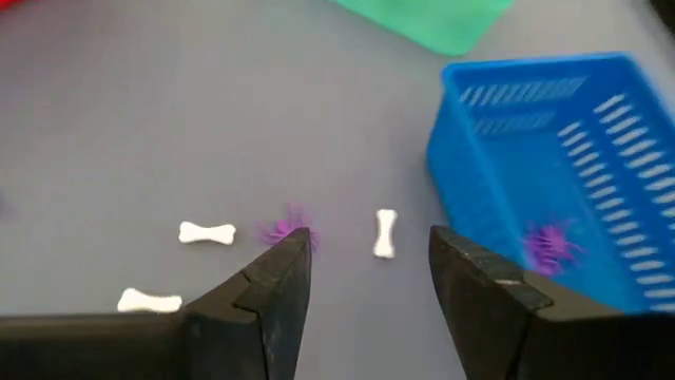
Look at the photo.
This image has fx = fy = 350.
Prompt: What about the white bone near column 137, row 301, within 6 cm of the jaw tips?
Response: No.

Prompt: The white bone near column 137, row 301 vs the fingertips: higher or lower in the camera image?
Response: Lower.

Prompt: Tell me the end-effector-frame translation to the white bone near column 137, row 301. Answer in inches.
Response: Left: 3.7 in, down: 1.5 in, forward: 0.9 in.

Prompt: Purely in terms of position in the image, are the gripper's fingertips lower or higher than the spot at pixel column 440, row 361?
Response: Higher.

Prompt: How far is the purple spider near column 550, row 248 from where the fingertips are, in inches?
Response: 5.0 in.

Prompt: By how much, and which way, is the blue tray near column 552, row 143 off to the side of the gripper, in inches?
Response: Right: 4.8 in.

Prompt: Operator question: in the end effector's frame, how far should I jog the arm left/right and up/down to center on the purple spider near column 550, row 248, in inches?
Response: Right: 4.0 in, down: 1.5 in.

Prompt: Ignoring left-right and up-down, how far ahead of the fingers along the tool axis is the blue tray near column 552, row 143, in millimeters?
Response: 115 mm.

